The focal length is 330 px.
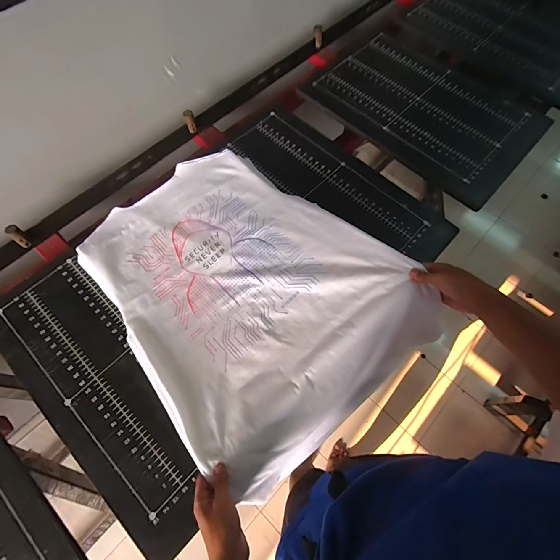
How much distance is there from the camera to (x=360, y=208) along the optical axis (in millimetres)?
811

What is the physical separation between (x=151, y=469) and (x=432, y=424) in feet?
4.308

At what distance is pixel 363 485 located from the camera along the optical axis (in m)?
0.430

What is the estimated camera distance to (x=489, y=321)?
1.743ft

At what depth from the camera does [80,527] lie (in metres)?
1.171

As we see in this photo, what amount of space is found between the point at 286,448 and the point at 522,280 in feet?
6.384

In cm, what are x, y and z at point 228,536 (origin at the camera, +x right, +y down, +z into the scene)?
(-6.9, 34.7, 44.6)

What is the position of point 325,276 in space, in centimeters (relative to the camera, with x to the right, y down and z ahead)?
(8.8, -0.6, 63.2)

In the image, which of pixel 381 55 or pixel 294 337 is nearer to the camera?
pixel 294 337

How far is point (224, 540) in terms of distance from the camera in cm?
43.9

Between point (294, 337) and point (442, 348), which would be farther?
point (442, 348)

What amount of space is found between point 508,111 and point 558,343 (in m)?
0.801

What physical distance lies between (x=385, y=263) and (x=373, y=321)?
0.383ft

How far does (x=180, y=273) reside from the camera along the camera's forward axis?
0.701 m

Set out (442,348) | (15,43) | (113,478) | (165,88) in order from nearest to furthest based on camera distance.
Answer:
(113,478) → (15,43) → (165,88) → (442,348)

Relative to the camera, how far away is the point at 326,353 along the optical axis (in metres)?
0.577

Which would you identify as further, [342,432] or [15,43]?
[342,432]

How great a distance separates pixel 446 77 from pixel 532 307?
1.321 m

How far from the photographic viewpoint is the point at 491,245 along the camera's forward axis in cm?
190.3

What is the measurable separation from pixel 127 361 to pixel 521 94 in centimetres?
129.3

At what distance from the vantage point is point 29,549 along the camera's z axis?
52.3 cm

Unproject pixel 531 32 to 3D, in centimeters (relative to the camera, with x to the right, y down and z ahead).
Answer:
(84.4, -83.0, 110.4)

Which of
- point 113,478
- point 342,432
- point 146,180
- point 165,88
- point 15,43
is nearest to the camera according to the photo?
point 113,478
